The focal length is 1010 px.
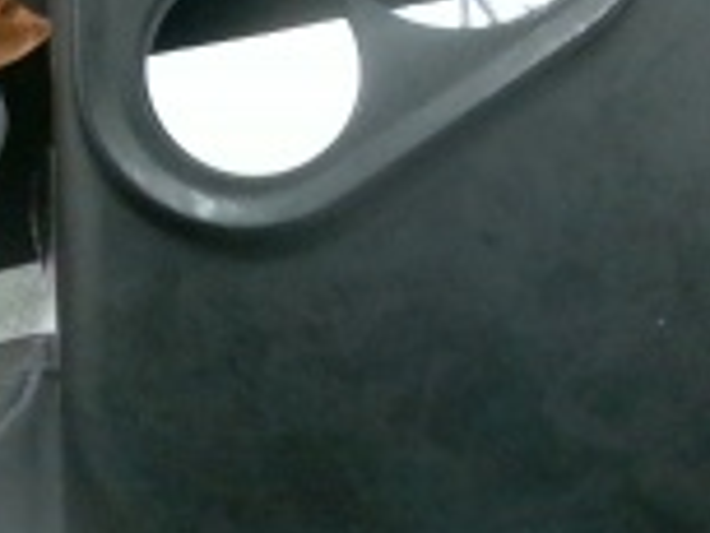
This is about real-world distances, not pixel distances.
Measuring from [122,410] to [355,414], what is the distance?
0.71 inches

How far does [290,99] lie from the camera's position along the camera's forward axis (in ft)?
1.363

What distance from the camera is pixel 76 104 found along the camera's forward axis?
0.268ft

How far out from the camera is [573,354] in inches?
3.11

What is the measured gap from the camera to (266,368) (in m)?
0.079

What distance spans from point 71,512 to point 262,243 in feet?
0.086

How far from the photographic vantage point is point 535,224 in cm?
8.0

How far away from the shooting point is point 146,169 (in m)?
0.079

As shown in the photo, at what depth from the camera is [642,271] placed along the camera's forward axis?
0.080m

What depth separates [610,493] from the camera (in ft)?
0.256

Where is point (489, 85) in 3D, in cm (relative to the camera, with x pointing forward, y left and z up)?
(8.1, -1.1, 1.4)

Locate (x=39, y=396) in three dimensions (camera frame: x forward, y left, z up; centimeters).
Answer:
(8.3, 2.6, -1.1)

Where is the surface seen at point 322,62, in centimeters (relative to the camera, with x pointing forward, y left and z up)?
(45.0, 1.4, 8.9)

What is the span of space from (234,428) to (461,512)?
0.062ft

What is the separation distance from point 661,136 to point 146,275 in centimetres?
4.2

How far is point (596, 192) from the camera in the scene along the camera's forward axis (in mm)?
80

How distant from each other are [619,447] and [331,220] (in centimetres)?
2.9
